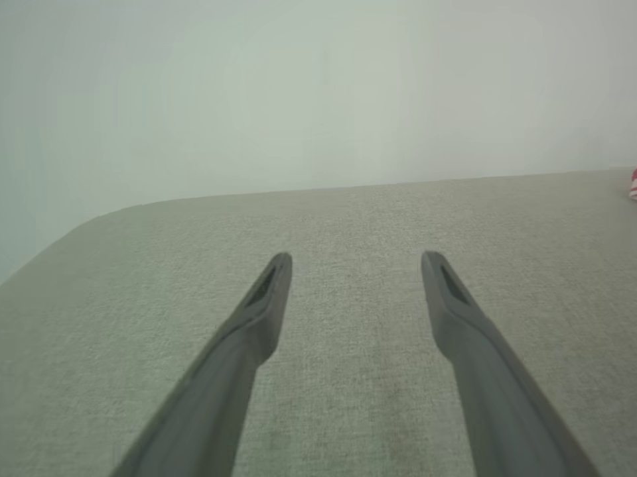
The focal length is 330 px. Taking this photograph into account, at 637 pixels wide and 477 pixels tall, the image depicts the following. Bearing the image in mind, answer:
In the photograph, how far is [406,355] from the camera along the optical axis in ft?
0.59

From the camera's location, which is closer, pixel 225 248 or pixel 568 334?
pixel 568 334

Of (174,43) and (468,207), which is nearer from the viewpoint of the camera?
(468,207)

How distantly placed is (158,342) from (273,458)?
0.11m

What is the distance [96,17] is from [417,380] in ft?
2.06

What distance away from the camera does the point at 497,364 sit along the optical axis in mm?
67

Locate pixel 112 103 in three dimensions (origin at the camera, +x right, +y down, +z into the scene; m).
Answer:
(-0.324, -0.215, 0.546)

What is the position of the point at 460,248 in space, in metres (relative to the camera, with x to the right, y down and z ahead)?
(0.117, 0.008, 0.255)

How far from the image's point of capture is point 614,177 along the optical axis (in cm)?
35.7

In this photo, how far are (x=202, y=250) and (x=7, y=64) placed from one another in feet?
1.66

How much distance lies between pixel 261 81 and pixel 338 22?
0.14 metres

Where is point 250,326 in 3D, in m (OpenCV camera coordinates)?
(-0.016, 0.021, 0.079)

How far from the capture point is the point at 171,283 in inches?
10.72

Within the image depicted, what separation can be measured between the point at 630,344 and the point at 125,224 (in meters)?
0.47

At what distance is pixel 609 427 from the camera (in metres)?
0.13

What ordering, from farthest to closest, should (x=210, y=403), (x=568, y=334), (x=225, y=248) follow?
(x=225, y=248)
(x=568, y=334)
(x=210, y=403)

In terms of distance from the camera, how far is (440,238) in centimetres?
27.0

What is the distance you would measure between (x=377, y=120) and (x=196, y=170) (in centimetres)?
32.4

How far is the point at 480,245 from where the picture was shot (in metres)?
0.26

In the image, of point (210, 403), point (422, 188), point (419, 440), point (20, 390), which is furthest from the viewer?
point (422, 188)

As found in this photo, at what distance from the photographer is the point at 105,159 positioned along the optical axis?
1.944 feet

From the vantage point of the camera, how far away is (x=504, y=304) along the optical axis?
0.652ft

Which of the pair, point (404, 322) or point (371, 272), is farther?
point (371, 272)
